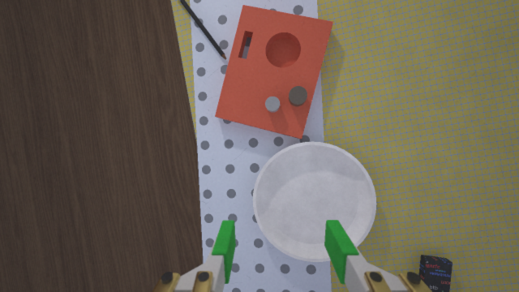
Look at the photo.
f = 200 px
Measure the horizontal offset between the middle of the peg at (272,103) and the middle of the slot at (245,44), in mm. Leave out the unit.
106
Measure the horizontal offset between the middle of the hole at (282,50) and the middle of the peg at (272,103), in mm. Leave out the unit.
86
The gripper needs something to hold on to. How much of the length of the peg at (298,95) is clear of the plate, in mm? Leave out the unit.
17
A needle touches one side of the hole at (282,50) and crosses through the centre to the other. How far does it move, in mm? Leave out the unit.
55
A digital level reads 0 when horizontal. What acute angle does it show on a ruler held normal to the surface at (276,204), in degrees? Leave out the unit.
90
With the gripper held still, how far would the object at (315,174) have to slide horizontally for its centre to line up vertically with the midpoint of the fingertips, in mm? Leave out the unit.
56
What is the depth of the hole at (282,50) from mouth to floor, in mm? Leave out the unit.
18
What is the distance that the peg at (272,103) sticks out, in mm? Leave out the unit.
14
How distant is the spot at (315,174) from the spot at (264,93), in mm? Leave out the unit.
151
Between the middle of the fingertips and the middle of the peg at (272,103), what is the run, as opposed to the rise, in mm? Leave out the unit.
116
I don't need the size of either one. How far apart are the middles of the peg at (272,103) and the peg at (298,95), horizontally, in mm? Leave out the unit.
39
